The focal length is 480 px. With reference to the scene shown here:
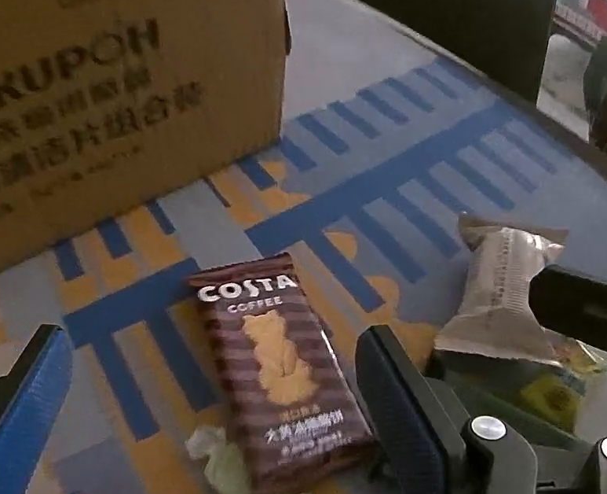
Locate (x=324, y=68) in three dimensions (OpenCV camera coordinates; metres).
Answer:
(0.016, -0.112, 0.293)

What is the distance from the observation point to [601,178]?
9.60 inches

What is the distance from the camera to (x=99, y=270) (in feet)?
0.631

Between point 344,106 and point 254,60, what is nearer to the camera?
point 254,60

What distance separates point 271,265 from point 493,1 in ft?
1.808

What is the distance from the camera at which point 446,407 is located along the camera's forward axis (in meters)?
0.086

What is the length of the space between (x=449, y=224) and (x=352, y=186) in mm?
50

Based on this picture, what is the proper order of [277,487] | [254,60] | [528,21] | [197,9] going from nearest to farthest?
[277,487]
[197,9]
[254,60]
[528,21]

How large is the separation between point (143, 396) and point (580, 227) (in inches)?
8.56

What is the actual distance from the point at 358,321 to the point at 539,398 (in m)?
0.078

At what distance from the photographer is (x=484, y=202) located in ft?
0.747

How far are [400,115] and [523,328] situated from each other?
0.150m

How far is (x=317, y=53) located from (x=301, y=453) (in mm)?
252

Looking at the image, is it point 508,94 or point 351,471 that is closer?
point 351,471

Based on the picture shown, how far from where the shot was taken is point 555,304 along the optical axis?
4.93 inches

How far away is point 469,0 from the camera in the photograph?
57.1cm

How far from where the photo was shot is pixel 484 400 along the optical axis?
0.508 feet

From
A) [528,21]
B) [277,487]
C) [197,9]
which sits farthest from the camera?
[528,21]

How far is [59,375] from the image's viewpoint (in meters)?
0.096

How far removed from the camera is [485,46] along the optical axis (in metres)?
0.587

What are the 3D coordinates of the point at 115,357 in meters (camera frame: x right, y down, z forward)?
(-0.069, 0.043, 0.169)

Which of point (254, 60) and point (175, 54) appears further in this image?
point (254, 60)

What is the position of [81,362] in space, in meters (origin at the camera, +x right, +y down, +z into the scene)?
(-0.082, 0.045, 0.166)
